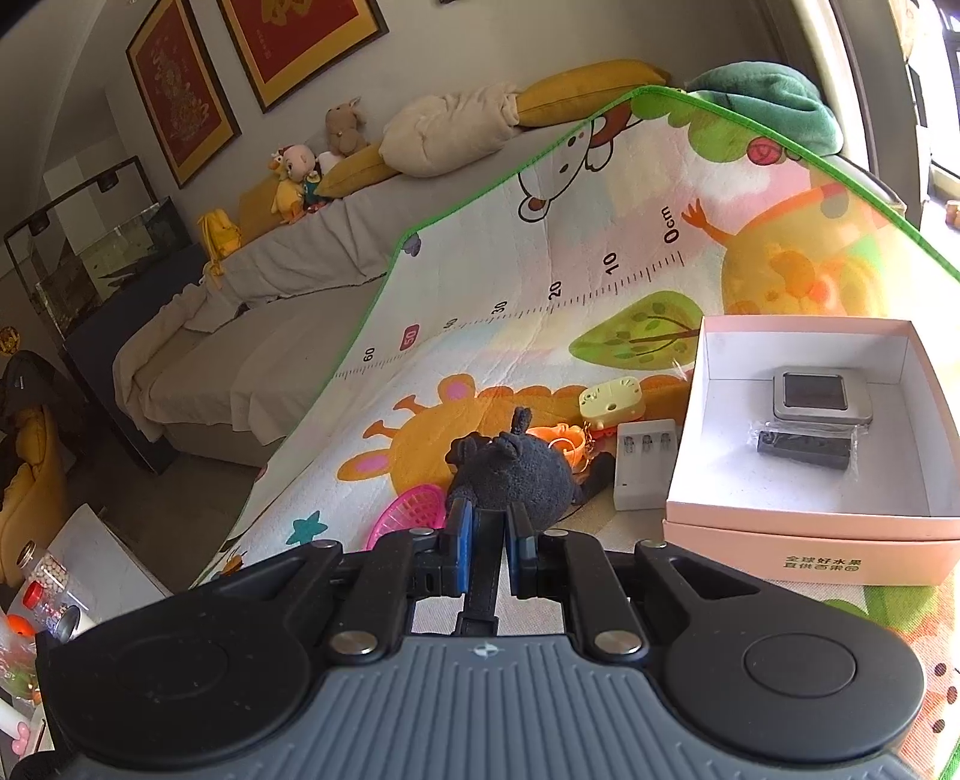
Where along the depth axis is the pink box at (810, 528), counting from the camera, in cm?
Approx. 18.0 centimeters.
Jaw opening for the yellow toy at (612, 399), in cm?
Approx. 5.6 centimeters.
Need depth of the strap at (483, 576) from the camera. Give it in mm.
Approx. 114 millimeters.
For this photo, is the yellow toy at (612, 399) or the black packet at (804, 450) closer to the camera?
The black packet.
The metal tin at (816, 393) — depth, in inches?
Approx. 11.4 inches.
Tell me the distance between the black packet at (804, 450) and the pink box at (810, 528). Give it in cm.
Approx. 10.5 centimeters.
